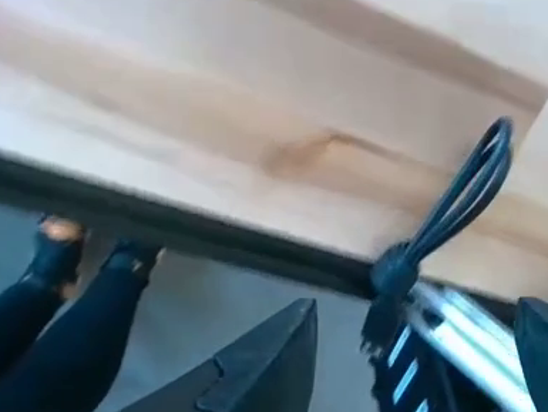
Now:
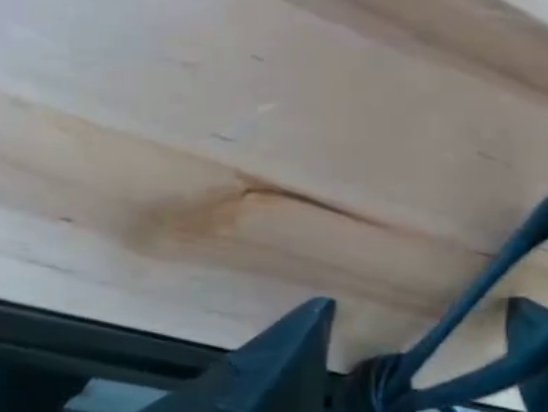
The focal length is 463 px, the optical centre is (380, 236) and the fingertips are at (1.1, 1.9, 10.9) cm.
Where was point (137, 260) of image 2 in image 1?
[271, 181]
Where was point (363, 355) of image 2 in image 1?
[390, 244]
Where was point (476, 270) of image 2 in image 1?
[448, 184]
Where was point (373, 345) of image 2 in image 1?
[395, 235]
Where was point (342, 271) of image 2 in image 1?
[380, 187]
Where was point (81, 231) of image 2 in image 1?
[242, 165]
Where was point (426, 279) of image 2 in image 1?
[423, 191]
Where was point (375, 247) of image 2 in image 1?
[396, 171]
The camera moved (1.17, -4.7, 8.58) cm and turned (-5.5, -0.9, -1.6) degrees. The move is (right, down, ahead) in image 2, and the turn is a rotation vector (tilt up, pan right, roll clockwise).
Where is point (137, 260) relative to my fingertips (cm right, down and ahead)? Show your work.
Same point in image 1: (271, 181)
Lens distortion: small
With the camera's turn undone = (271, 181) rotated by (5.5, 0.9, 1.6) degrees = (279, 133)
Shift in x = 279 - 137 = 142 px
Pixels from centre = 279 - 380 = -101 px
Depth = (focal length × move right - pixels from centre × move ahead) / shift = (463 × 1.17 - (-101) × 8.58) / 142 = (541.71 - (-866.58)) / 142 = 1408.29 / 142 = 9.9 cm
Right of the camera = (x - centre x) × depth / focal length = (137 - 380) × 9.9 / 463 = -5.2 cm
Down from the camera = (y - centre y) × depth / focal length = (260 - 236) × 9.9 / 463 = 0.5 cm
Offset = (right, down, depth) - fingertips = (-5.2, 0.5, 9.9) - (1.1, 1.9, 10.9) = (-6.3, -1.4, -1.0) cm
Is that point where the fingertips would close? no
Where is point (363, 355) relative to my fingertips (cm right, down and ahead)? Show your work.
Same point in image 1: (390, 244)
Lens distortion: small
With the camera's turn undone = (390, 244) rotated by (5.5, 0.9, 1.6) degrees = (398, 200)
Shift in y = 200 - 355 = -155 px
Pixels from centre = 200 - 236 = -36 px
Depth = (focal length × move down - pixels from centre × move ahead) / shift = (463 × (-4.7) - (-36) × 8.58) / (-155) = (-2176.1 - (-308.88)) / (-155) = -1867.22 / (-155) = 12.0 cm
Right of the camera = (x - centre x) × depth / focal length = (363 - 380) × 12.0 / 463 = -0.4 cm
Down from the camera = (y - centre y) × depth / focal length = (355 - 236) × 12.0 / 463 = 3.1 cm
Offset = (right, down, depth) - fingertips = (-0.4, 3.1, 12.0) - (1.1, 1.9, 10.9) = (-1.5, 1.2, 1.1) cm
Is that point where the fingertips would close? maybe
